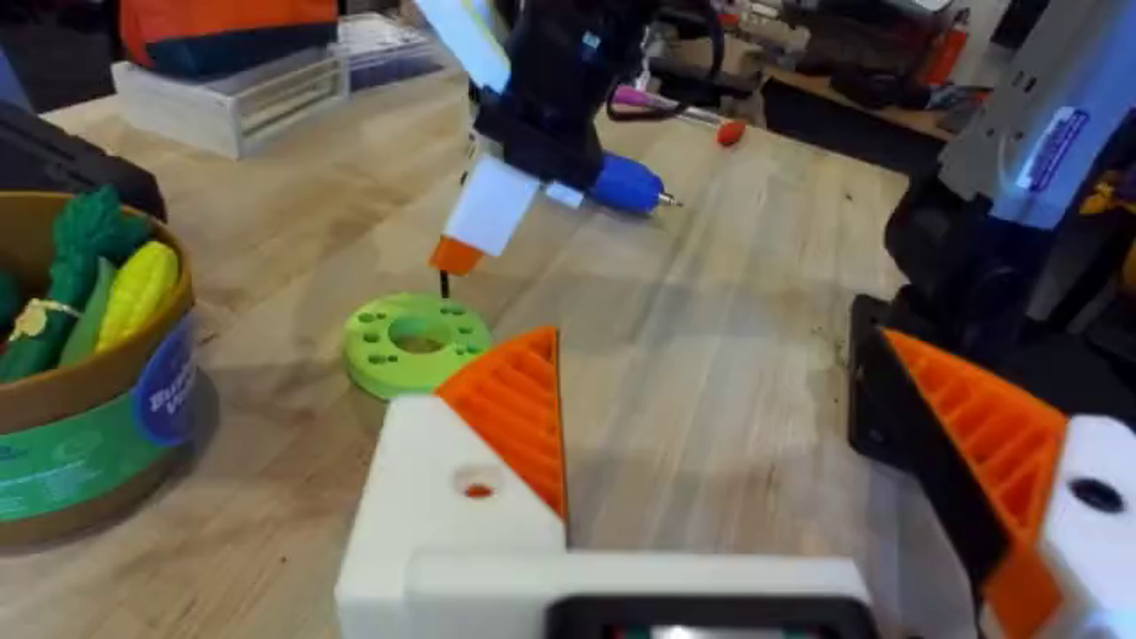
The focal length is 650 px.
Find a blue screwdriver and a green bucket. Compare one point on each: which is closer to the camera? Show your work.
Blue screwdriver: pixel (622, 183), depth: about 59.4 cm
Green bucket: pixel (89, 444), depth: about 24.6 cm
Depths: 24.6 < 59.4
Closer: green bucket
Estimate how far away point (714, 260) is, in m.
0.58
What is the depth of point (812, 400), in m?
0.45
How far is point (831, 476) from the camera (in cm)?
39.4
